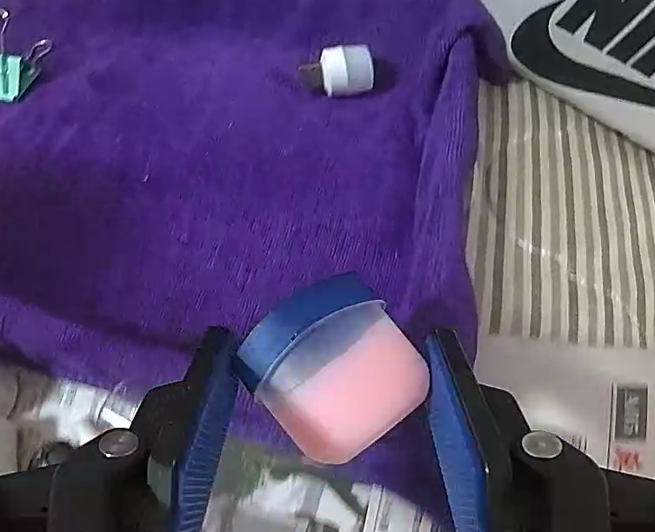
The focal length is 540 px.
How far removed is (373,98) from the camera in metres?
0.25

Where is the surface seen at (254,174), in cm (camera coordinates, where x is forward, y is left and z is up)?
(22.9, 3.2, 4.0)

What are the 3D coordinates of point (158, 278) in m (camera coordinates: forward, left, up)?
(0.206, 0.067, -0.006)

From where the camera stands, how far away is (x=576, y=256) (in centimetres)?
20.7

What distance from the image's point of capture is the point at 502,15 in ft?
0.73

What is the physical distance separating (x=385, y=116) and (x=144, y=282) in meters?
0.13

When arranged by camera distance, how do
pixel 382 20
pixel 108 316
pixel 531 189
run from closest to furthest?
1. pixel 108 316
2. pixel 531 189
3. pixel 382 20

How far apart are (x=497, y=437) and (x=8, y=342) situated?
0.17m

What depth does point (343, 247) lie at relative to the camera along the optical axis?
0.686 feet

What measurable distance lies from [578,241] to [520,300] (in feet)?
0.14

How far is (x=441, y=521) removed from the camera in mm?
157

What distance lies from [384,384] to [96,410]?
0.13 metres

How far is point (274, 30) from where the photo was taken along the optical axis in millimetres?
264

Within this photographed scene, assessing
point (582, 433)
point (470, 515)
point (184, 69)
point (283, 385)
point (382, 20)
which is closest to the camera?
point (470, 515)

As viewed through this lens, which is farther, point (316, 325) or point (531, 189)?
point (531, 189)

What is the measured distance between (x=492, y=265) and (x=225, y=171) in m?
0.12

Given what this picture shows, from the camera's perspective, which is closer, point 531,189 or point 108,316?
point 108,316

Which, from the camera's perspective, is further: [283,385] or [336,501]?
[336,501]

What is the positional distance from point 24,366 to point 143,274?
6.4 centimetres

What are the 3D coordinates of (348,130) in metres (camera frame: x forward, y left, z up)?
(0.238, -0.010, 0.061)

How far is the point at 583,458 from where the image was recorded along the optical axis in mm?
74

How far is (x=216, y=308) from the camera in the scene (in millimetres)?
199

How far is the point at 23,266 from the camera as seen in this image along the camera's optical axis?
0.694ft
